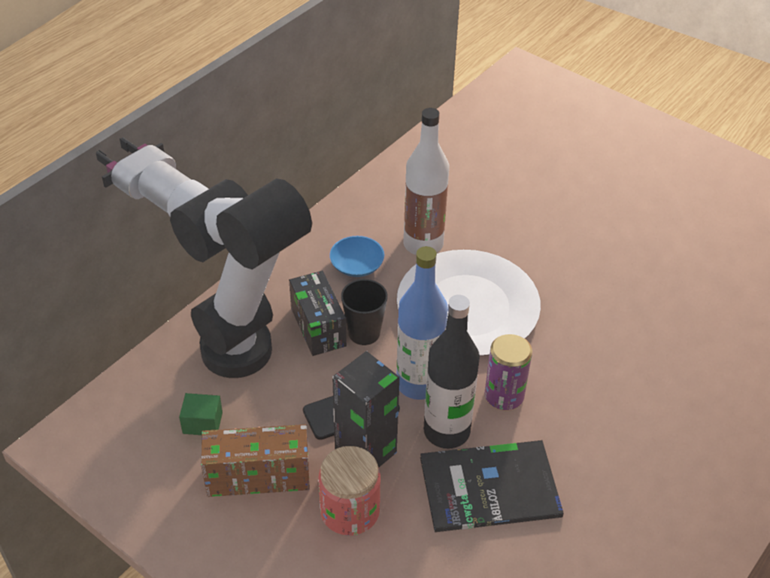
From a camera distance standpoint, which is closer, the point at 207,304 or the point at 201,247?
the point at 201,247

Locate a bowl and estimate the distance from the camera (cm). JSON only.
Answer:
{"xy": [356, 256], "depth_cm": 199.0}

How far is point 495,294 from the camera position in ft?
6.328

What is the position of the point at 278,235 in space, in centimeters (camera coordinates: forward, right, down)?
(147.4, -14.6, -7.4)

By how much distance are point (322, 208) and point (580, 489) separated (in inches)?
29.89

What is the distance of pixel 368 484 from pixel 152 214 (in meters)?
0.738

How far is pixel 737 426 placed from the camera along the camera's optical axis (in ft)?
5.716

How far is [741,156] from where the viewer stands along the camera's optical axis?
87.05 inches

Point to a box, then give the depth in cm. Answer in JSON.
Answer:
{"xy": [367, 407], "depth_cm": 153.4}

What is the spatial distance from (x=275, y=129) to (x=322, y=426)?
71.1 cm

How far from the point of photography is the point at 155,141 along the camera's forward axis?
1.893 m

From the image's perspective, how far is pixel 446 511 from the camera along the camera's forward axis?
161.2cm

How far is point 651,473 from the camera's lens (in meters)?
1.678

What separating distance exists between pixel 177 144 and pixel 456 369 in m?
0.719

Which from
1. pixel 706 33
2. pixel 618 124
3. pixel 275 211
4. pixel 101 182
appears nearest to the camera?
pixel 275 211

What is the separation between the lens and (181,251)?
2.109 m

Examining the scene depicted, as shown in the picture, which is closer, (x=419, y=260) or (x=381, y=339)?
(x=419, y=260)

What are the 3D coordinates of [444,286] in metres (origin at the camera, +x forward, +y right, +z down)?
(1.941, 0.108, -0.005)

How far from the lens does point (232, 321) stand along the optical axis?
1.708 metres
